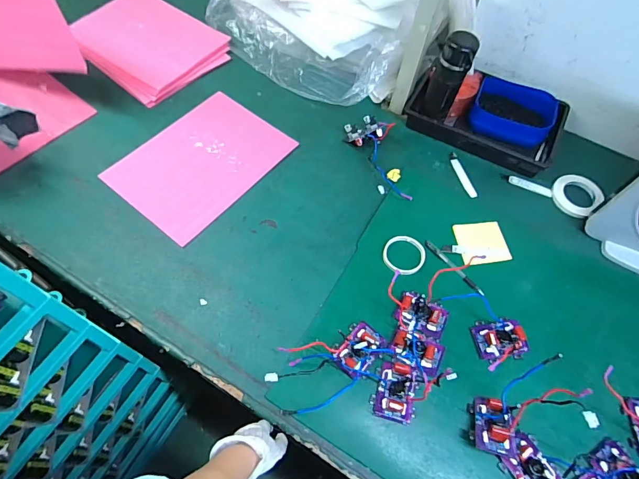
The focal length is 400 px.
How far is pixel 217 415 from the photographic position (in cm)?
136.4

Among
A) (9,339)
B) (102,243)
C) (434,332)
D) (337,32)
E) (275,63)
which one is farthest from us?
(275,63)

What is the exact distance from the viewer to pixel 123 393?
3.045 ft

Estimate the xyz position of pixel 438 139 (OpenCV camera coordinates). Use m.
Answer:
(0.318, -0.266, 1.063)

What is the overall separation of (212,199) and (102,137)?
358 millimetres

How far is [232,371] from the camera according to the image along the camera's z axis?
744mm

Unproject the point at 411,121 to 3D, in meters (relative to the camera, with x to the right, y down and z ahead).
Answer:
(0.245, -0.314, 1.062)

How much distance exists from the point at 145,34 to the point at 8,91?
0.39m

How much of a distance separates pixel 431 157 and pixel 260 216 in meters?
0.46

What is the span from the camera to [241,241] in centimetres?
87.6

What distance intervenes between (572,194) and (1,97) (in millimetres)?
1497

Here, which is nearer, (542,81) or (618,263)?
(618,263)

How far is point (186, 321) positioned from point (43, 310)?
278mm

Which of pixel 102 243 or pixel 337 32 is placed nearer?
pixel 102 243

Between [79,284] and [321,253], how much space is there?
0.50 m

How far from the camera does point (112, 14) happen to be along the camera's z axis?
117.4cm

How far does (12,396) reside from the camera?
56.6cm

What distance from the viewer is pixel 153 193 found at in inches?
36.29

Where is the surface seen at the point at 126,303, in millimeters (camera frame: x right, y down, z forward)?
(-387, 128, 799)

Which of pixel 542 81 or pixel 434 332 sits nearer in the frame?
pixel 434 332

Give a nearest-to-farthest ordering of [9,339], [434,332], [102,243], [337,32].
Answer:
[9,339] → [434,332] → [102,243] → [337,32]

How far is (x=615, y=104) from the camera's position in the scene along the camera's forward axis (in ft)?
3.34

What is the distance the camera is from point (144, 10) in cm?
121.6
